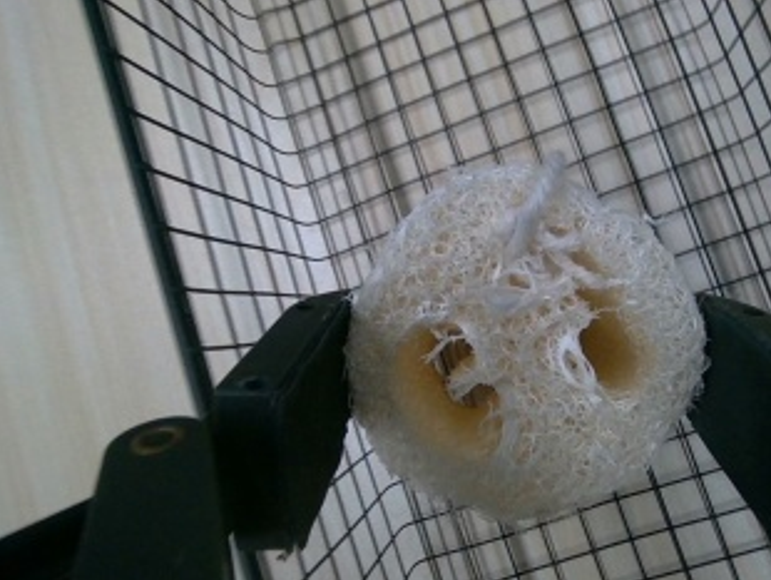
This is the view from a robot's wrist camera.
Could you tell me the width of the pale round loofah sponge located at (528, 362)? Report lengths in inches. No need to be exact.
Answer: Around 2 in across.
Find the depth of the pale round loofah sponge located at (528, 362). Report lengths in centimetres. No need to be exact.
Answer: Approximately 8 cm.
